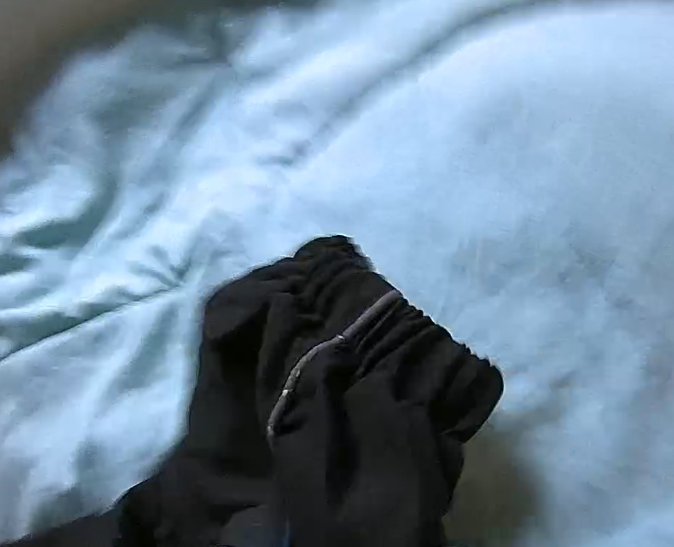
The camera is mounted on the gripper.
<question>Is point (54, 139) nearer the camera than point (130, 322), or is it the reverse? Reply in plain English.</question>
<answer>Measured from the camera, the closer of point (54, 139) and point (130, 322) is point (130, 322).</answer>
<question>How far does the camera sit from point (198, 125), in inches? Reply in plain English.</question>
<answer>Seen from the camera, point (198, 125) lies at a depth of 11.8 inches.</answer>
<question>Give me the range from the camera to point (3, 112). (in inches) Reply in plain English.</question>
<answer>Judging by eye, point (3, 112) is 14.7 inches from the camera.</answer>
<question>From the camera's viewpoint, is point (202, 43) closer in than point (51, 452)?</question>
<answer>nope</answer>
